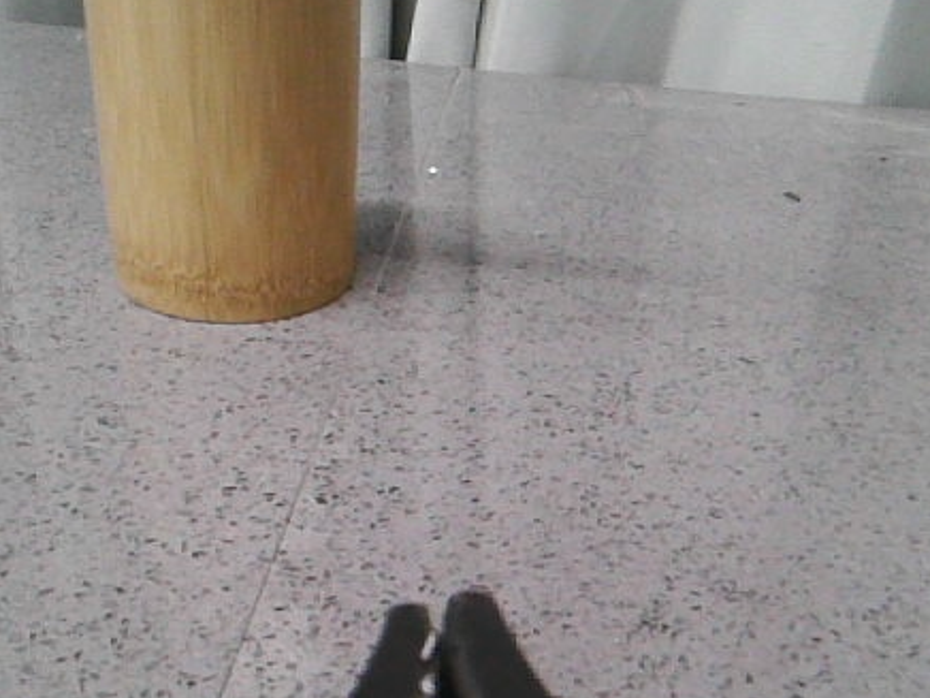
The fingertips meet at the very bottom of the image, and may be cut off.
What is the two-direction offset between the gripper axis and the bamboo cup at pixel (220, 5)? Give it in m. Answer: left by 0.058, up by 0.070
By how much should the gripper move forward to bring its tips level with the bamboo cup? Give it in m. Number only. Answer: 0.197
